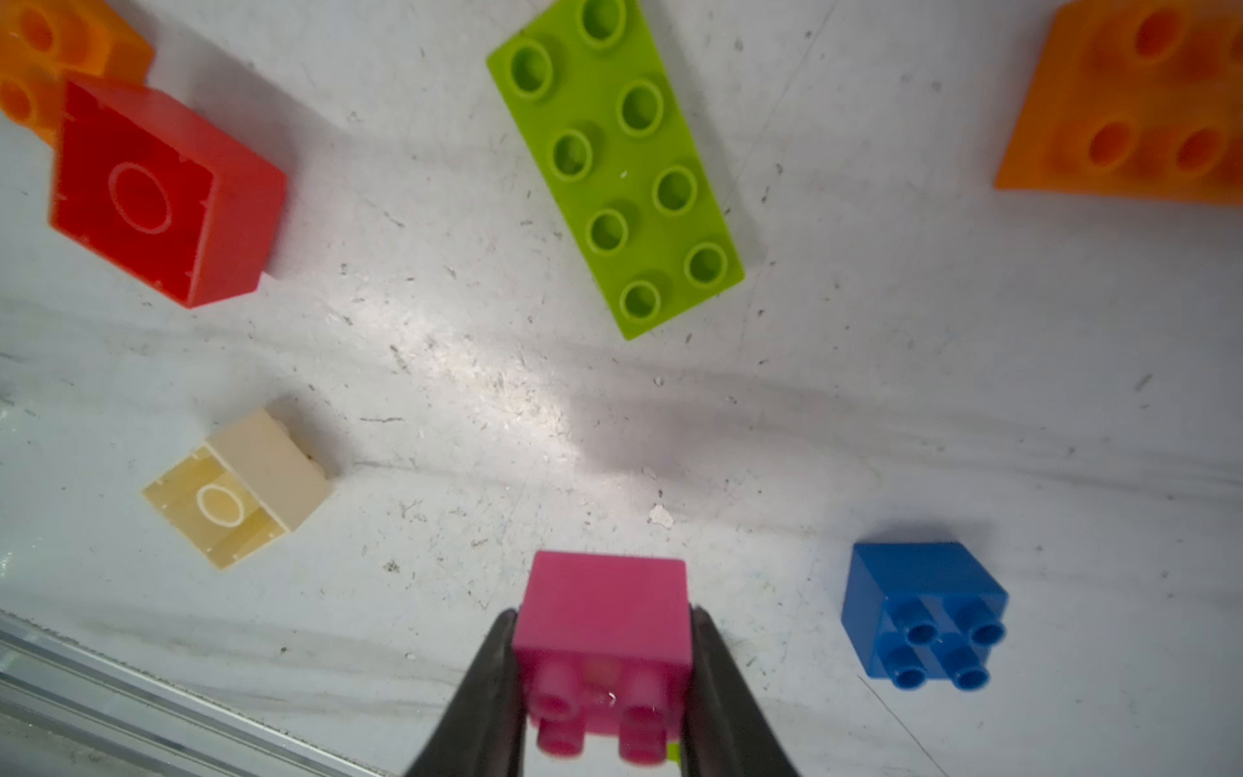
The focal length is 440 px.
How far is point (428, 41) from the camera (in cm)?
9.7
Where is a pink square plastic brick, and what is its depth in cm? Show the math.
Pixel: (602, 632)
Endpoints: (515, 653), (692, 664)
Size in pixels = sqrt((692 - 515)^2 + (664 - 653)^2) = 177 px
Physical size: about 3.1 cm
Depth = focal length * physical size / size in pixels = 440 * 3.1 / 177 = 7.7 cm
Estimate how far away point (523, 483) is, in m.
0.14
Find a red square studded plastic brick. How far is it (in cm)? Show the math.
Pixel: (166, 195)
Endpoints: (114, 264), (202, 118)
Size in pixels = sqrt((202 - 114)^2 + (264 - 118)^2) = 170 px
Physical size: about 3.6 cm
Depth = focal length * physical size / size in pixels = 440 * 3.6 / 170 = 9.3 cm
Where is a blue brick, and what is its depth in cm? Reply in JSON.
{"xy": [926, 603], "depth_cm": 11.7}
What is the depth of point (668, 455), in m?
0.13
